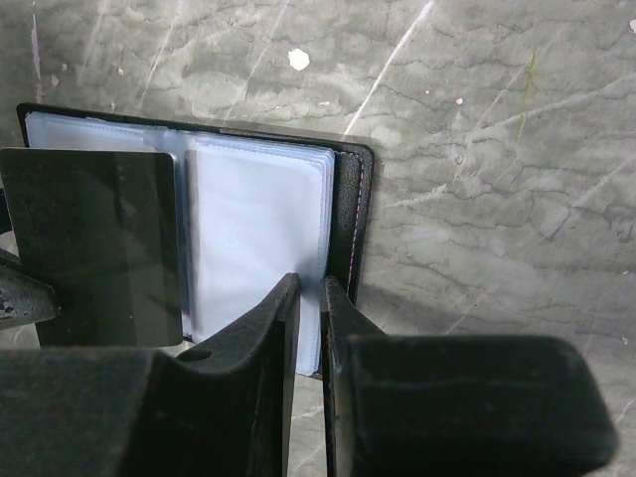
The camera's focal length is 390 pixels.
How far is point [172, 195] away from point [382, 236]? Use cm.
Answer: 8.1 cm.
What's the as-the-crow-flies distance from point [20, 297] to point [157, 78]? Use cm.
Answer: 9.5 cm.
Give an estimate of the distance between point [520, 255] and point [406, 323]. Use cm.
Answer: 4.9 cm.
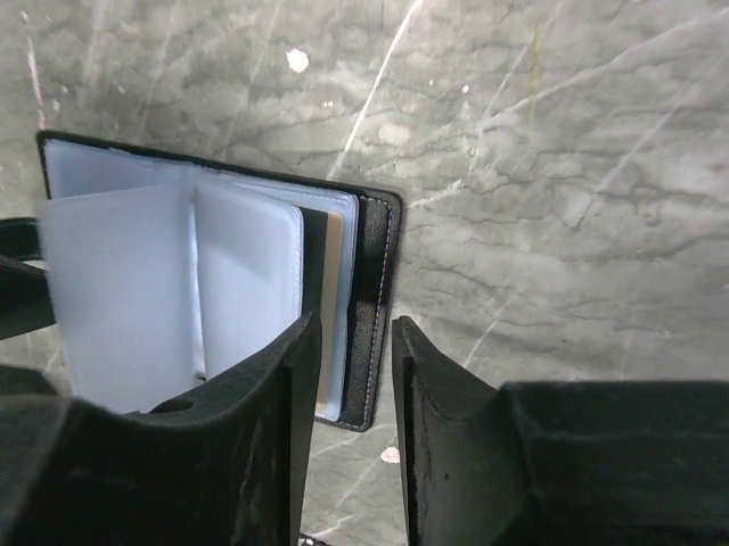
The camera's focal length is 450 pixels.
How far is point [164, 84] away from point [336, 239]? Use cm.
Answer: 8.7 cm.
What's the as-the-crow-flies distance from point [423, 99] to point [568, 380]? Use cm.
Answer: 10.7 cm.
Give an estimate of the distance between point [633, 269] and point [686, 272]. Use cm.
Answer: 1.4 cm.
